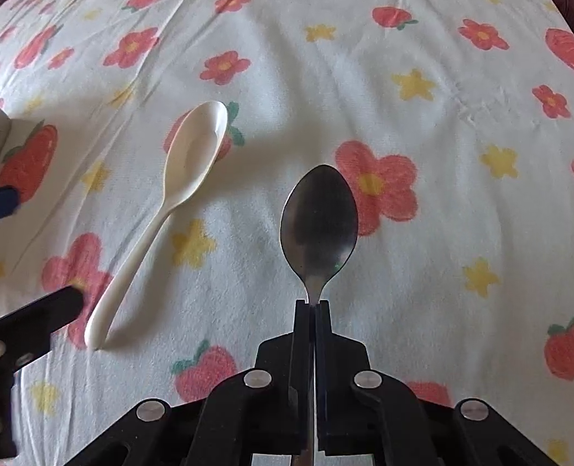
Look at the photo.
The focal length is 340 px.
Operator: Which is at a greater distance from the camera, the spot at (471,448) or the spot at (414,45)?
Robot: The spot at (414,45)
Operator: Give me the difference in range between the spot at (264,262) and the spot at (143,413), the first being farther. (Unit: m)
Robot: Approximately 0.103 meters
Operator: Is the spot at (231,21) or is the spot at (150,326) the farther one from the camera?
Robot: The spot at (231,21)
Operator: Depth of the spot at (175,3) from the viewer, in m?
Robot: Approximately 0.271 meters
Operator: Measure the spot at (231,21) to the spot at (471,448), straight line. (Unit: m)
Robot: Approximately 0.304 meters
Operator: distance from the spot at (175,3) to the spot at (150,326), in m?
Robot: Approximately 0.300 meters
